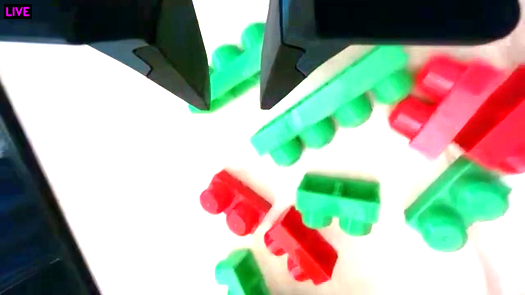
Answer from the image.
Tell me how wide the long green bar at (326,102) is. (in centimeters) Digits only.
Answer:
2.0
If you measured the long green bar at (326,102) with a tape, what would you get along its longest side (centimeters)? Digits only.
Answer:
12.7
